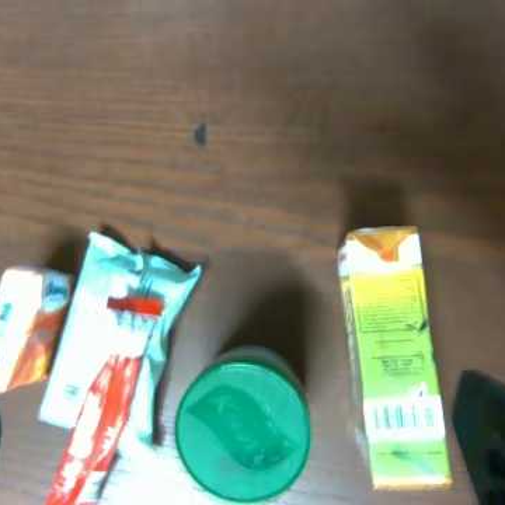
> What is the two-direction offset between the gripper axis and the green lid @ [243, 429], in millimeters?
right by 12 millimeters and down by 93 millimeters
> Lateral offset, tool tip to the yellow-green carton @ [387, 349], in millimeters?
right by 89 millimeters
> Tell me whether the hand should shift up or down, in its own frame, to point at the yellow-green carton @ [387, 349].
down
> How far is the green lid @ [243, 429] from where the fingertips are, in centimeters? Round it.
13 centimeters
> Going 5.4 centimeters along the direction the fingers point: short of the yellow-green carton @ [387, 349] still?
yes
